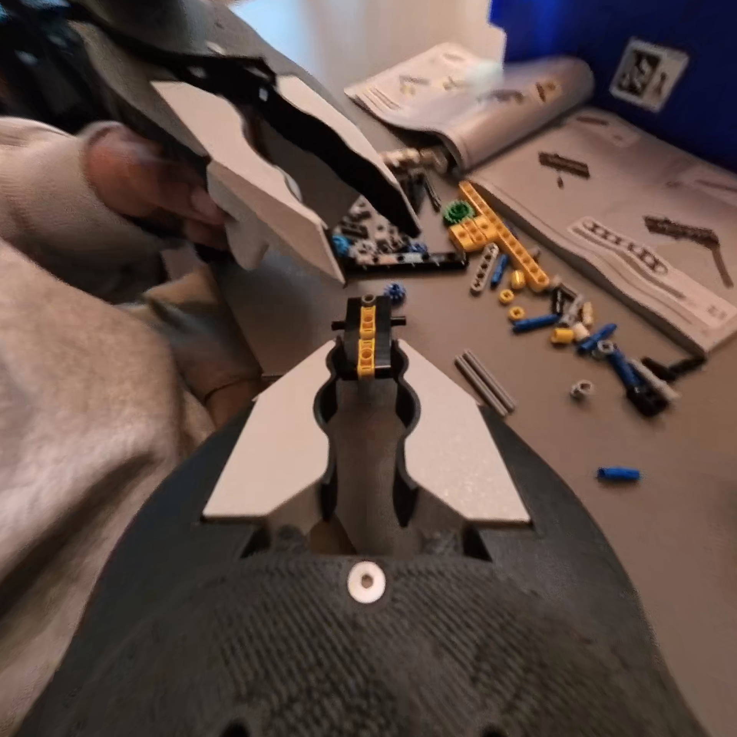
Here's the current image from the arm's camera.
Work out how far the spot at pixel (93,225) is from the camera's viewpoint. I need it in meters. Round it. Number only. 0.20
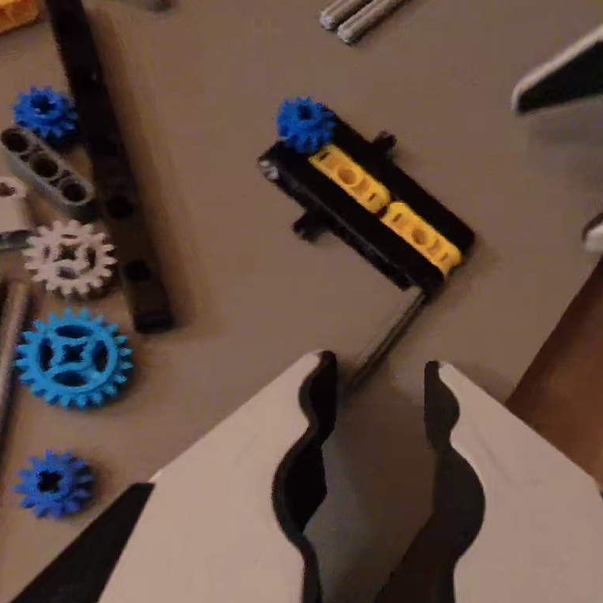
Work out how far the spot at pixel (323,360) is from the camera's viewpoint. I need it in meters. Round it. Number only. 0.13
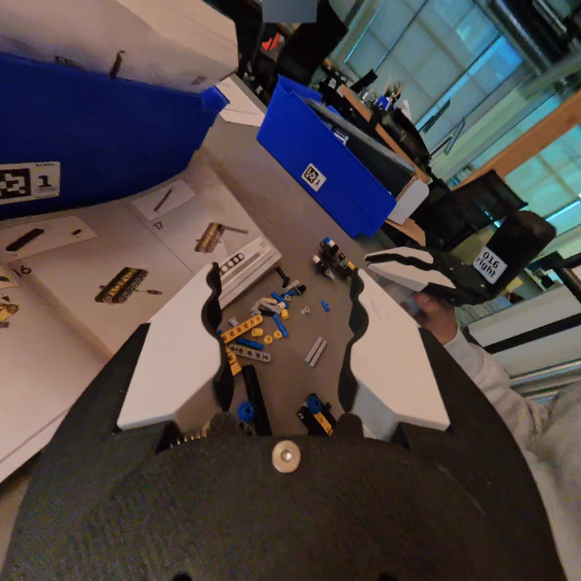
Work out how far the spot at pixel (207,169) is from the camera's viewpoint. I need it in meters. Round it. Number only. 0.31
